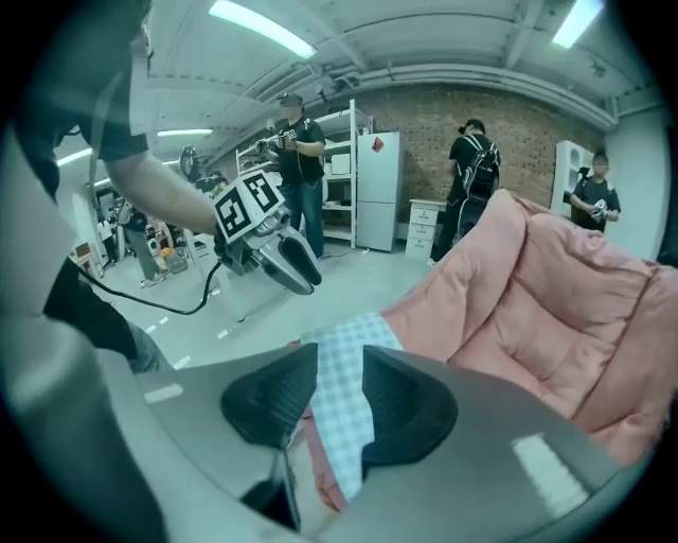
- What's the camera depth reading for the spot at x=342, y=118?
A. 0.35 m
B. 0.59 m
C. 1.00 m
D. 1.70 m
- D. 1.70 m
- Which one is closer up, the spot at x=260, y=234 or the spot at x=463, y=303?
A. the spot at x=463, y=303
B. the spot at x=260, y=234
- B. the spot at x=260, y=234
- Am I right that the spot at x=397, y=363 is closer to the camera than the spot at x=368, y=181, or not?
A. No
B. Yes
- B. Yes
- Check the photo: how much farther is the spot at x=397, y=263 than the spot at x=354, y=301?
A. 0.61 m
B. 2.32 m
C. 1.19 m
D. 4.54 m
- A. 0.61 m
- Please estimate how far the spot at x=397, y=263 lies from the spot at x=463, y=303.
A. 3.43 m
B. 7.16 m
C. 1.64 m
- C. 1.64 m
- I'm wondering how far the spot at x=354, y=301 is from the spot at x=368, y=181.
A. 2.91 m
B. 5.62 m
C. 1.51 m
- C. 1.51 m
